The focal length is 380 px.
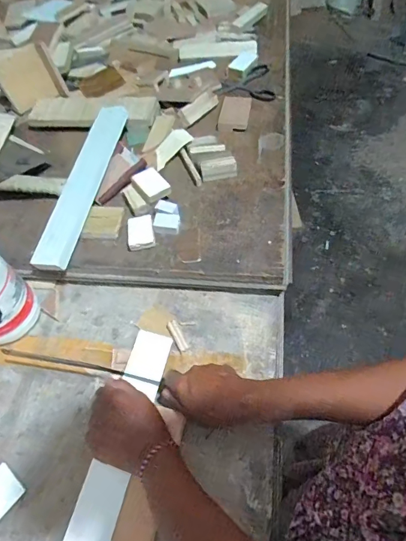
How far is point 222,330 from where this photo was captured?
1.804ft

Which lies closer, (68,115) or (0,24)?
(68,115)

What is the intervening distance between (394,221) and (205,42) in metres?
1.241

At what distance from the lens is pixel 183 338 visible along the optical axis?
0.544 m

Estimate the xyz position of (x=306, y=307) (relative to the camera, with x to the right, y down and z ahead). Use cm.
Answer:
(41.7, 14.6, 149.8)

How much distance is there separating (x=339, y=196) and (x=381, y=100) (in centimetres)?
93.3

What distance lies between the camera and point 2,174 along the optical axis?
0.631 metres

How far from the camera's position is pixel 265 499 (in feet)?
1.426

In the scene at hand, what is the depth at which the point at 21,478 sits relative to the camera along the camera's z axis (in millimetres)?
467

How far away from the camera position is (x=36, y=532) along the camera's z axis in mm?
441

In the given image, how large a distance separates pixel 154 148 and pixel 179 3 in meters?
0.588

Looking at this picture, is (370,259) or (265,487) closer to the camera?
(265,487)

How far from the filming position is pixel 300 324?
146.8 centimetres

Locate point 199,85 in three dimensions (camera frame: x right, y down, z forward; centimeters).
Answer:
(-0.6, -35.2, 71.4)

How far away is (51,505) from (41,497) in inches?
0.59

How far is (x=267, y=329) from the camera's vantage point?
0.542 m

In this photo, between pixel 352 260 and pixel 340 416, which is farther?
pixel 352 260

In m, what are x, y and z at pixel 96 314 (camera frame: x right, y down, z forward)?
(-0.161, 0.066, 0.585)

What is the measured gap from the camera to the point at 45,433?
499mm

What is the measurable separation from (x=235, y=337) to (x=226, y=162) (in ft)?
0.931

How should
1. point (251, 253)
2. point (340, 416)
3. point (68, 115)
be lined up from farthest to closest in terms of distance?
point (68, 115)
point (251, 253)
point (340, 416)

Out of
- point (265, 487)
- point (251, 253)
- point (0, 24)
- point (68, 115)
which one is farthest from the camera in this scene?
point (0, 24)

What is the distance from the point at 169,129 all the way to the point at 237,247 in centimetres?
28.8
